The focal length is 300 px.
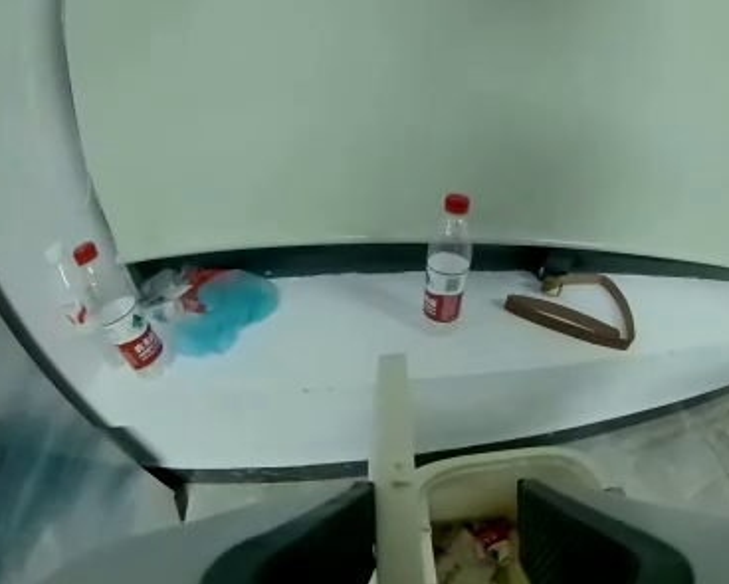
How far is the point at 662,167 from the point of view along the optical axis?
392 millimetres

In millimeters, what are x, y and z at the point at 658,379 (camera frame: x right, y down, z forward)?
(678, 182, 464)

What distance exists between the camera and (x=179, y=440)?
1.647 ft

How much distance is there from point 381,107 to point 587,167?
0.358 m

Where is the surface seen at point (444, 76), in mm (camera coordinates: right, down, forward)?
(95, -307, 374)

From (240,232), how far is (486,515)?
0.696m

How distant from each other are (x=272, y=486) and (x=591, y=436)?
88.1cm

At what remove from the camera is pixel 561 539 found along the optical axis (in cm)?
4.7

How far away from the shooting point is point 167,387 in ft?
1.469

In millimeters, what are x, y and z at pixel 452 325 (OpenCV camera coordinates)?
(142, 53, 470)

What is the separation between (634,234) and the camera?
0.479 metres

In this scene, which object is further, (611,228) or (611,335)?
(611,228)

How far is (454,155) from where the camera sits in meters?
0.437

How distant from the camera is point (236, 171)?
1.501 feet

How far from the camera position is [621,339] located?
1.356 ft

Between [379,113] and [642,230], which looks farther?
[642,230]

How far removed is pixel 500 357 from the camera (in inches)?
17.26

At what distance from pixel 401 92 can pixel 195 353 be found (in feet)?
1.660

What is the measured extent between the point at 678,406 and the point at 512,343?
2.888 ft

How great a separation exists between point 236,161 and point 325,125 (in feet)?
0.468
